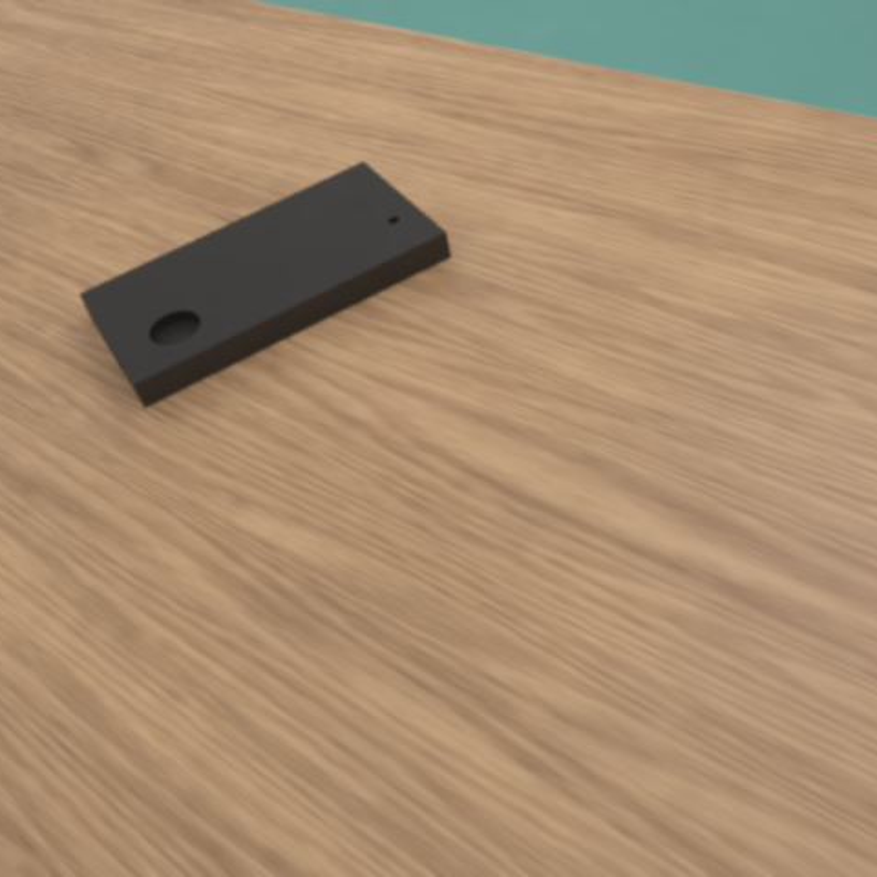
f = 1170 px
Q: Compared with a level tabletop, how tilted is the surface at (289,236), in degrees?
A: Approximately 0°
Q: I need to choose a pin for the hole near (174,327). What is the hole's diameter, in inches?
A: Approximately 0.8 inches
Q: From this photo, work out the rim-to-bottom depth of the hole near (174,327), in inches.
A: Approximately 0.2 inches
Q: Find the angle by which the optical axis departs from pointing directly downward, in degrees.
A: Approximately 46°
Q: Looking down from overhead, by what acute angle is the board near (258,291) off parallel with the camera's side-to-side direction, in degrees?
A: Approximately 30°
